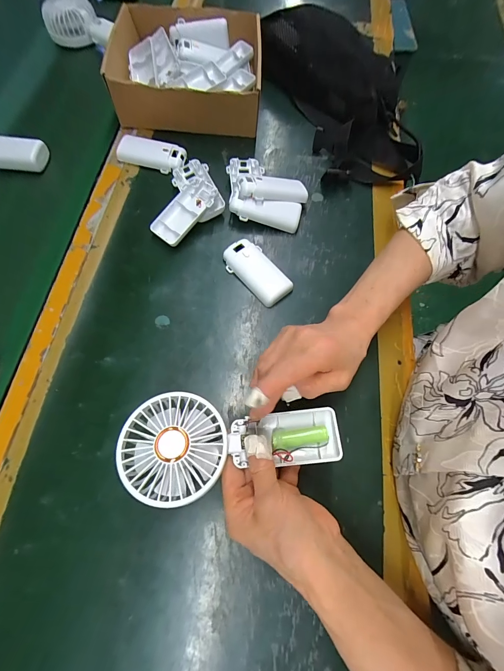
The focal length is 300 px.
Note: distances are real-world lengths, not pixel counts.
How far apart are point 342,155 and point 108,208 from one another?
345mm

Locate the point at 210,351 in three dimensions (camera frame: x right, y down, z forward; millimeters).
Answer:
(-46, 17, 343)

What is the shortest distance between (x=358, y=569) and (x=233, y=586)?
11.6cm

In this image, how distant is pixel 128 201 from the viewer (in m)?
0.417

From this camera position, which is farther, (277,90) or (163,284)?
(277,90)

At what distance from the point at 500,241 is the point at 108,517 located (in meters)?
0.445

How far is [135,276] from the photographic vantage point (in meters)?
0.374

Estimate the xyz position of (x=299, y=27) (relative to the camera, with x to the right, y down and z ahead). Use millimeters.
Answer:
(74, -485, 475)

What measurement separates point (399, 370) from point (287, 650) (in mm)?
275

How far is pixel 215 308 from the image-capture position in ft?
1.196

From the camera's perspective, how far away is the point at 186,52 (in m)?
0.479

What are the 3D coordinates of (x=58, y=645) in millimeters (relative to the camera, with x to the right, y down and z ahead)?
(-158, 253, 251)

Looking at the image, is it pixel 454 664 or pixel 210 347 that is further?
pixel 210 347

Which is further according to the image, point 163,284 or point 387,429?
point 163,284

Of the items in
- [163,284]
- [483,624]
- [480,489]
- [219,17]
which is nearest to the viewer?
[483,624]

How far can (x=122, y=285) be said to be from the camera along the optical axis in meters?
0.368

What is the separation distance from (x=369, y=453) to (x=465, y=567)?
126 mm

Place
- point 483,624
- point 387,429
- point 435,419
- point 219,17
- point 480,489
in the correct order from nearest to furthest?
point 483,624
point 480,489
point 435,419
point 387,429
point 219,17

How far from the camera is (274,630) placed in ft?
0.845

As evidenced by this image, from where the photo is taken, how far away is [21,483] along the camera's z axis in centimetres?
28.9

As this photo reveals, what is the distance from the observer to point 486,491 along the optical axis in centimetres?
19.9

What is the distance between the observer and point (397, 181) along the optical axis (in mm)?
441

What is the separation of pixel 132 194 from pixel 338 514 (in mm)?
461
